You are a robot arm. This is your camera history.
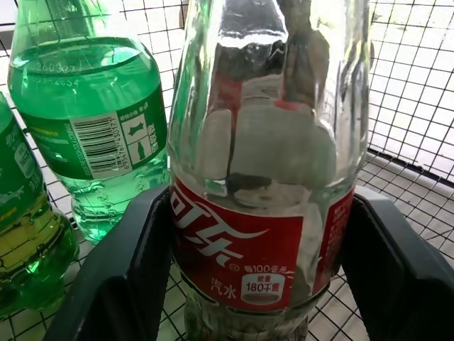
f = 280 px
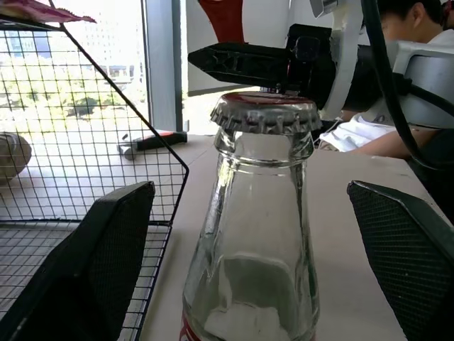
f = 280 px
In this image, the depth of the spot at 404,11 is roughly eight hundred fourteen millimetres.
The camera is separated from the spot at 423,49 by one hundred sixty-seven millimetres.
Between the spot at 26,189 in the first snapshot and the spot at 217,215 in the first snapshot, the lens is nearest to the spot at 217,215 in the first snapshot.
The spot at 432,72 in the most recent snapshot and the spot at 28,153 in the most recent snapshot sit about five hundred seven millimetres from each other.
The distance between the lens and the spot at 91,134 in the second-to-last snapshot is one hundred nine millimetres.
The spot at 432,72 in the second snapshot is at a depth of one hundred sixty-eight millimetres.
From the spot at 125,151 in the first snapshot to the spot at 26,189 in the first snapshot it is forty-three millimetres.
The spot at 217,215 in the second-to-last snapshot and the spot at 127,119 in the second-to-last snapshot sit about seventy-one millimetres from each other.
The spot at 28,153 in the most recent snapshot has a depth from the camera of four hundred thirty-two millimetres.
